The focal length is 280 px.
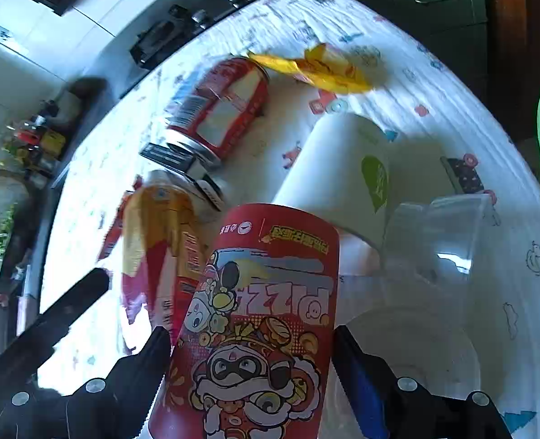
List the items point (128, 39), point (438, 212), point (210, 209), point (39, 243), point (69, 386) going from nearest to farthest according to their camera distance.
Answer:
point (438, 212) < point (210, 209) < point (69, 386) < point (39, 243) < point (128, 39)

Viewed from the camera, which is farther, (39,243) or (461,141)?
(39,243)

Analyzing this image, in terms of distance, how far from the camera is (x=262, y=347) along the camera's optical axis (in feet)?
0.273

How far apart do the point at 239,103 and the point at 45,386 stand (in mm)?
583

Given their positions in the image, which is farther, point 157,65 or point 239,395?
point 157,65

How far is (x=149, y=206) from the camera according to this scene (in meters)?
0.204

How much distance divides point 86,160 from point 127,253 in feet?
1.791

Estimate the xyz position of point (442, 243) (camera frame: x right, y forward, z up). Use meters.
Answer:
(0.107, 0.148, -0.011)

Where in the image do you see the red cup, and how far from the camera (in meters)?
[259,336], 0.086 meters

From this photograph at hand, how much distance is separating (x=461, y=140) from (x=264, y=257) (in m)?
0.174

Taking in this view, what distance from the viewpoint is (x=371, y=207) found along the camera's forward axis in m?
0.132

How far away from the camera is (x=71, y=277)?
38.4 centimetres

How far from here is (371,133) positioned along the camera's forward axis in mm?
152

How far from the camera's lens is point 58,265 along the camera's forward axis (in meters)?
0.442

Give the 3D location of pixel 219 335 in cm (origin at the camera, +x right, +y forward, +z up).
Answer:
(-1.7, 8.6, -3.9)

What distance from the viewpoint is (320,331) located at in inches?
3.74

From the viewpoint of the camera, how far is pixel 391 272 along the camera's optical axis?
15.8cm

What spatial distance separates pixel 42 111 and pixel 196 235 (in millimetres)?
1122
